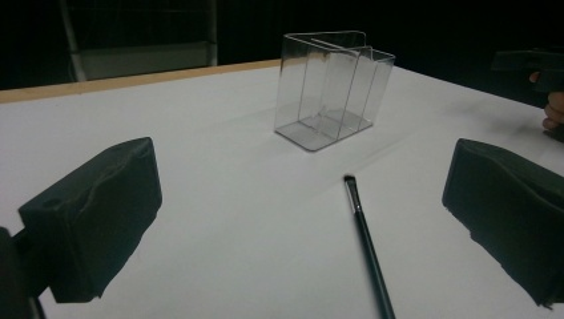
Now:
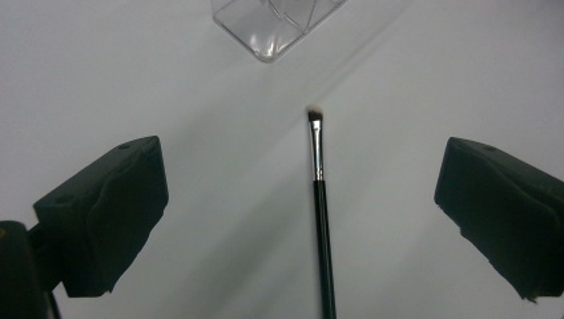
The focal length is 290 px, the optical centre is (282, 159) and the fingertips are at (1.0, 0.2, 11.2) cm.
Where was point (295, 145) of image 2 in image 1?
[334, 197]
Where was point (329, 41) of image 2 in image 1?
[354, 147]
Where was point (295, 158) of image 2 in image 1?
[335, 204]
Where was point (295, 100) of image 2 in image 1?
[333, 172]
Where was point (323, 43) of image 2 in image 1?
[350, 147]
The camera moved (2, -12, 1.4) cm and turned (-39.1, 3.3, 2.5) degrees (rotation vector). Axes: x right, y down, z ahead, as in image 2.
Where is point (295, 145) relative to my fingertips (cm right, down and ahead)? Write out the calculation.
Same point in image 1: (334, 197)
Lens distortion: small
Corrected for the turn = (334, 197) rotated by (39.1, -3.3, -2.5) degrees = (320, -22)
Disparity in y = -22 - 145 = -167 px
Pixels from centre = -22 - 159 = -181 px
Depth = (focal length * move down - pixels from centre * move ahead) / disparity = (290 * (-12) - (-181) * 1.4) / (-167) = (-3480 - (-253.4)) / (-167) = -3226.6 / (-167) = 19.3 cm
Right of the camera = (x - centre x) * depth / focal length = (295 - 282) * 19.3 / 290 = 0.9 cm
Down from the camera = (y - centre y) * depth / focal length = (145 - 159) * 19.3 / 290 = -0.9 cm
Offset = (right, down, depth) - fingertips = (0.9, -0.9, 19.3) - (1.0, 0.2, 11.2) = (-0.1, -1.1, 8.1) cm
If I closed now, would that point be between the fingertips? no
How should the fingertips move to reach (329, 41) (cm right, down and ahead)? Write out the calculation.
Same point in image 1: (354, 147)
Lens distortion: small
Corrected for the turn = (354, 147) rotated by (39.1, -3.3, -2.5) degrees = (351, -99)
Disparity in y = -99 - 41 = -140 px
Pixels from centre = -99 - 159 = -258 px
Depth = (focal length * move down - pixels from centre * move ahead) / disparity = (290 * (-12) - (-258) * 1.4) / (-140) = (-3480 - (-361.2)) / (-140) = -3118.8 / (-140) = 22.3 cm
Right of the camera = (x - centre x) * depth / focal length = (329 - 282) * 22.3 / 290 = 3.6 cm
Down from the camera = (y - centre y) * depth / focal length = (41 - 159) * 22.3 / 290 = -9.1 cm
Offset = (right, down, depth) - fingertips = (3.6, -9.1, 22.3) - (1.0, 0.2, 11.2) = (2.6, -9.3, 11.1) cm
If I closed now, would that point be between the fingertips? no
